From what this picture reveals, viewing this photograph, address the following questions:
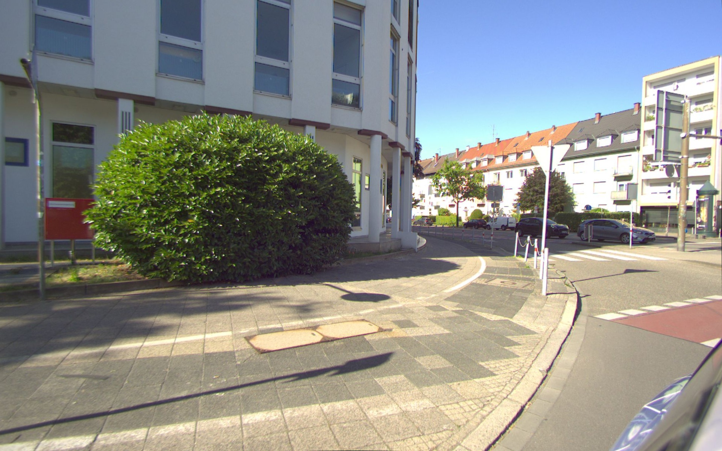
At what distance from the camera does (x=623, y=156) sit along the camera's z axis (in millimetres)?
47527

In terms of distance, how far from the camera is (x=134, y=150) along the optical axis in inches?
273

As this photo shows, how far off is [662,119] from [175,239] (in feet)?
65.8

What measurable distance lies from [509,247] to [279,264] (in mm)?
15467

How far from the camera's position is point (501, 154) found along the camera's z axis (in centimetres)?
6797

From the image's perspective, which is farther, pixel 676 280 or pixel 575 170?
pixel 575 170

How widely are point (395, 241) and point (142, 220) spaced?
9.07m

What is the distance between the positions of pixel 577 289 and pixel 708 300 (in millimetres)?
2095

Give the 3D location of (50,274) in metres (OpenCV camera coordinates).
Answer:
(-5.05, 0.85, 6.17)

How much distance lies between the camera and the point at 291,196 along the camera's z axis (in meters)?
7.37

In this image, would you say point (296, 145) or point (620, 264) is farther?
point (620, 264)

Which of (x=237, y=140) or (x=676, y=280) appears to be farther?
(x=676, y=280)

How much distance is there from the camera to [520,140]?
68674 millimetres

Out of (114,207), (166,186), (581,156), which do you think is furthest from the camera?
(581,156)

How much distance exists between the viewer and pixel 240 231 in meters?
6.81

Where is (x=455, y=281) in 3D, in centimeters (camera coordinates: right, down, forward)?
(211, 123, 795)

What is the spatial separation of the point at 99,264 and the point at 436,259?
29.4ft

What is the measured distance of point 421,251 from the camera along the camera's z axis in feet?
47.4

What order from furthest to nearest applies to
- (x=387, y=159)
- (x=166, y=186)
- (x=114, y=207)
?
1. (x=387, y=159)
2. (x=114, y=207)
3. (x=166, y=186)

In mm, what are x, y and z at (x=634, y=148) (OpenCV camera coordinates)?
(34462, -8639, 46143)

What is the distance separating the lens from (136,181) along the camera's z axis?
6.41 metres

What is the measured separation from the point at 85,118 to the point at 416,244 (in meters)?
11.1

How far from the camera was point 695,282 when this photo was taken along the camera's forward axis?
8765mm
